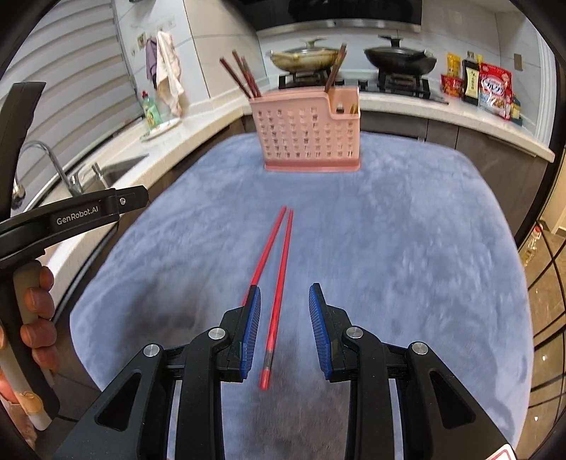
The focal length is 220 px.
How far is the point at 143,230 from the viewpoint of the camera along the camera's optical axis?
1.181ft

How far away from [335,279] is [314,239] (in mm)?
65

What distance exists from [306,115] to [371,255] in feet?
0.780

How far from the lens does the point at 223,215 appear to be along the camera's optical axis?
34.2 cm

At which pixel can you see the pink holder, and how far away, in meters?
(306, 136), 0.344 meters

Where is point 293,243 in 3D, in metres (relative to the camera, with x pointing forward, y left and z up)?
(0.280, -0.012, -0.008)

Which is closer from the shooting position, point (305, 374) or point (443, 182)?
point (305, 374)

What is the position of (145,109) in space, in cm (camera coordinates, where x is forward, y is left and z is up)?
(78.0, 68.4, 63.1)

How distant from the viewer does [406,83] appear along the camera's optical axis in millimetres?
648

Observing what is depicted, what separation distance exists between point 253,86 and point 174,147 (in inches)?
11.95

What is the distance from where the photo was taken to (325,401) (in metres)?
0.151

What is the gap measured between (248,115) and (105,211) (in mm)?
806

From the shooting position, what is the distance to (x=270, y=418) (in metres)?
0.146

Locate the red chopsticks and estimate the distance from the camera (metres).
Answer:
(279, 283), 0.240 metres

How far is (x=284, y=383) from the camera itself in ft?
0.552

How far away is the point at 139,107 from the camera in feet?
2.688

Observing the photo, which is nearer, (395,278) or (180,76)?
(395,278)

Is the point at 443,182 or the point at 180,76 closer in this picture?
the point at 443,182

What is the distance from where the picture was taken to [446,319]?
6.78 inches
